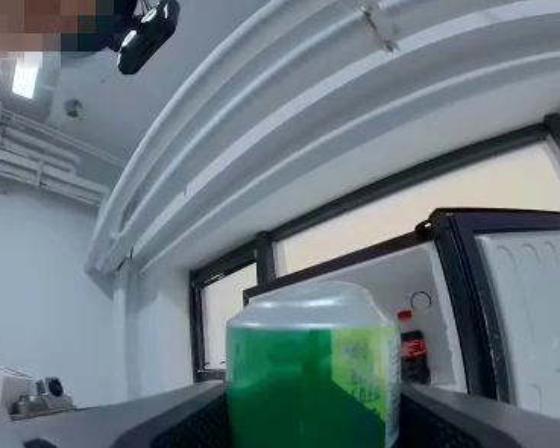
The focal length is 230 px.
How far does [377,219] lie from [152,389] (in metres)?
2.142

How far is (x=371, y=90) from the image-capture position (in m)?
0.905

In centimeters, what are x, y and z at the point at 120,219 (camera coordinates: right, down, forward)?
(-116.4, -7.4, 157.2)

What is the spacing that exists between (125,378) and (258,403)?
2.483m

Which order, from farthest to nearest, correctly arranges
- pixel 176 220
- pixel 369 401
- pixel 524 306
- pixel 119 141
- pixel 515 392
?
1. pixel 119 141
2. pixel 176 220
3. pixel 524 306
4. pixel 515 392
5. pixel 369 401

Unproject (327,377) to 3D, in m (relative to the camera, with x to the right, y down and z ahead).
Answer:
(0.012, 0.041, 0.052)

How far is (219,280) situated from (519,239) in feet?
5.919

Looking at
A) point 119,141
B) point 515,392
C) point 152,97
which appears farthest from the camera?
point 119,141

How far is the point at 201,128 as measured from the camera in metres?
1.109

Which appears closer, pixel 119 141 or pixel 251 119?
pixel 251 119

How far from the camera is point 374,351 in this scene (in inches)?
2.17

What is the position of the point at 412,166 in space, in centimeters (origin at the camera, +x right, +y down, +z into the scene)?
(60.9, -29.6, 98.6)

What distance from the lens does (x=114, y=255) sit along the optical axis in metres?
1.946

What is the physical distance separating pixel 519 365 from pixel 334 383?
0.265 metres

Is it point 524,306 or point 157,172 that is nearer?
point 524,306

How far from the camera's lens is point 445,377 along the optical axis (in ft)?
0.974

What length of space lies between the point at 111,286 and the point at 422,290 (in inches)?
110.31

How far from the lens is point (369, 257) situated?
322 mm

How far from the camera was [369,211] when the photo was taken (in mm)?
1126

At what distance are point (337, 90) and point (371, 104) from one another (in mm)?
156

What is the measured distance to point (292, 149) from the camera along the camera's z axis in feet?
3.808

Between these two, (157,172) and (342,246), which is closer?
(342,246)

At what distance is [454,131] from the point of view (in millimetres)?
774
